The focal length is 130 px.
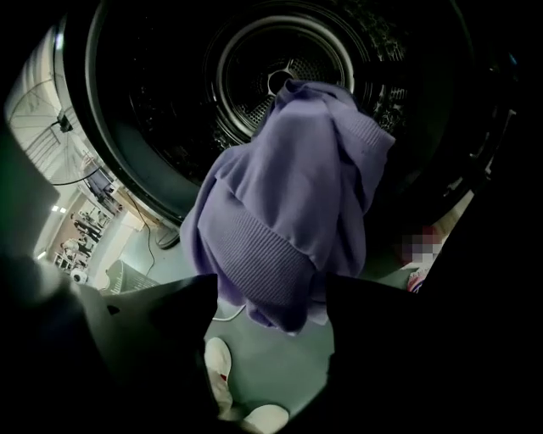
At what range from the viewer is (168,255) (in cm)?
68.4

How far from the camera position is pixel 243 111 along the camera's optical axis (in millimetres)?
427

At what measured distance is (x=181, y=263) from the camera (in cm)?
62.1

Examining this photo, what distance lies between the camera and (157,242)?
0.748 meters

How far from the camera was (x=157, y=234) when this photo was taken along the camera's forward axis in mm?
809

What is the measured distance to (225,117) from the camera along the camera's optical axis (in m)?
0.432

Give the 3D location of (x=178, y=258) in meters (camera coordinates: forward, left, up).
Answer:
(0.646, 0.544, -0.261)

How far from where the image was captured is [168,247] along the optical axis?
0.723 meters

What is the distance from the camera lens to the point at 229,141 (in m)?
0.486

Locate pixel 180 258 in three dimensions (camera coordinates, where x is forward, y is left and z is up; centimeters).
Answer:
(64.5, 53.0, -25.4)

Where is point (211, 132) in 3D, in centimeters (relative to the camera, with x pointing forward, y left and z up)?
(42.9, 23.1, 32.8)

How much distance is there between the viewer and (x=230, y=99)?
0.388m
